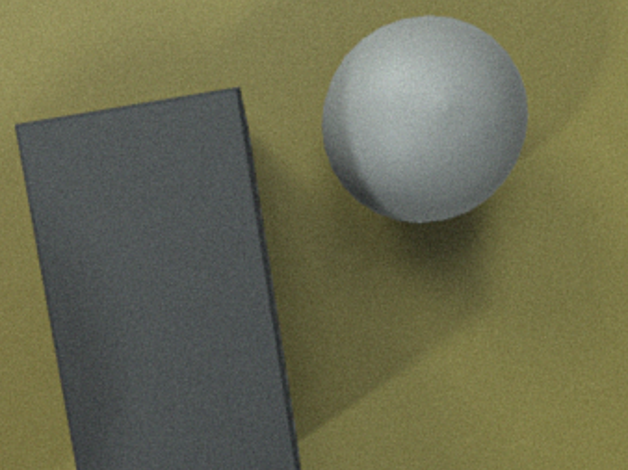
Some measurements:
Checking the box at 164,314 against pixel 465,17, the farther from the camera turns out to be pixel 465,17.
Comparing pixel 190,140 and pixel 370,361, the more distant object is pixel 370,361.
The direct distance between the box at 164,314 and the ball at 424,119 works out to 0.06 meters.
